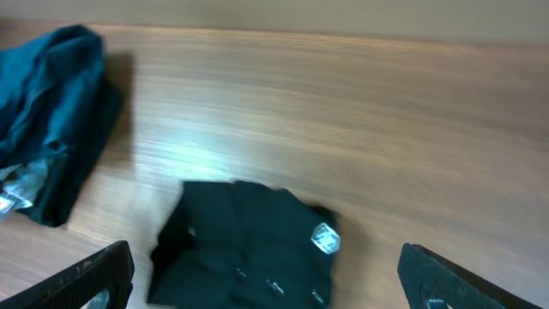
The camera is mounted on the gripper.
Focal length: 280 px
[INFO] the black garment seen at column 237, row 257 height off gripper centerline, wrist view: 0.15 metres down.
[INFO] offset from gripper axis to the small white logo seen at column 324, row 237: 0.05 metres to the right and 0.12 metres down.
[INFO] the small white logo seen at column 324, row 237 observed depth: 0.27 metres.
